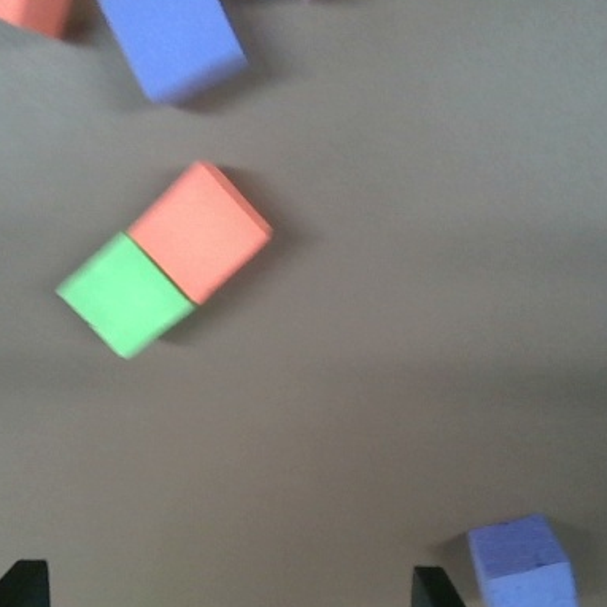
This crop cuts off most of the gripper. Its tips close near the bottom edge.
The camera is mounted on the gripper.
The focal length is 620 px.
**Question:** How far forward until the jaws are level with the purple block at column 521, row 564?
Options: 5.9 cm | 27.3 cm | 2.7 cm | 12.7 cm
**Answer:** 27.3 cm

**Question:** Please report the left/right offset of the bluish-purple cube at column 167, row 23 from the gripper.
Options: left 4.6 cm | right 4.6 cm
**Answer:** left 4.6 cm

**Question:** The orange block at column 204, row 229 is on the left or the right of the end effector?
Options: right | left
**Answer:** left

